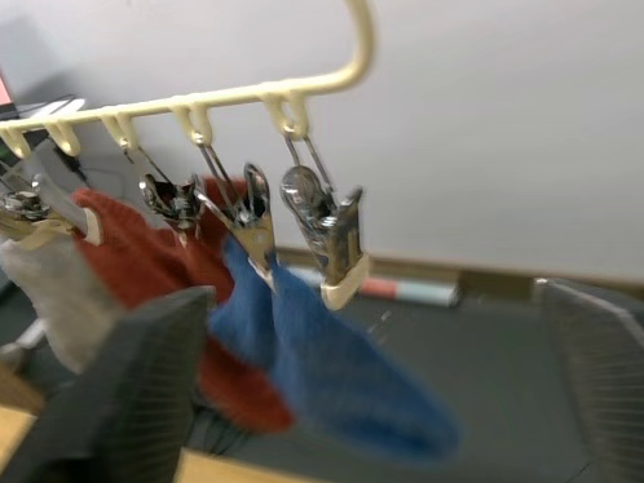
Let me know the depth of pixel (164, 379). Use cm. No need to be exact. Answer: 8 cm or so.
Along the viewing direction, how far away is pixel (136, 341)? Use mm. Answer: Looks like 78 mm.
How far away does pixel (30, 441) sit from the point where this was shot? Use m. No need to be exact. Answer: 0.07 m.
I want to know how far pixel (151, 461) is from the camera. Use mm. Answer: Around 74 mm.
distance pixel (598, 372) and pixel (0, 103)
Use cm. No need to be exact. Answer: Approximately 132 cm.
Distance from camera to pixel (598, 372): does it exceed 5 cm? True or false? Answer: True.
